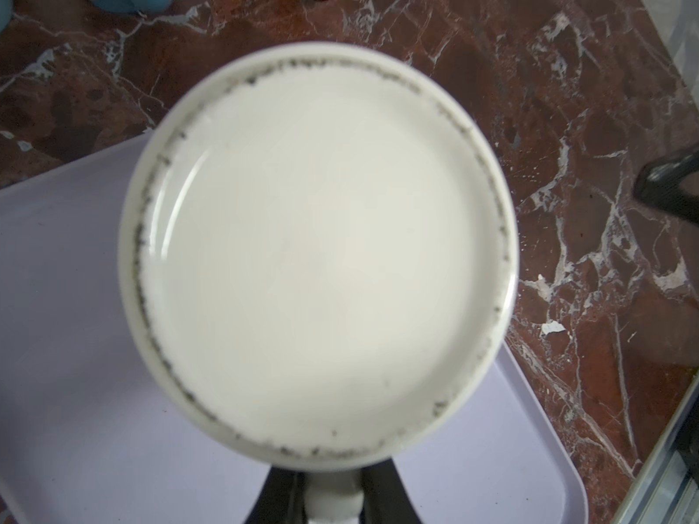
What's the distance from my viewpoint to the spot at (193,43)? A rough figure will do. 8 inches
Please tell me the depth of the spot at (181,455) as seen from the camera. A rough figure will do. 6 inches
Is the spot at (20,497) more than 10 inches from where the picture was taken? No
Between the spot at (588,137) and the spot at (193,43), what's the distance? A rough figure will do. 15 inches
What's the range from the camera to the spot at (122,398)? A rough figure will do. 6 inches
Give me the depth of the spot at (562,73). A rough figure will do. 13 inches
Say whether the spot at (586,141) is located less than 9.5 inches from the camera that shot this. No
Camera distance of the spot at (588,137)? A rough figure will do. 13 inches
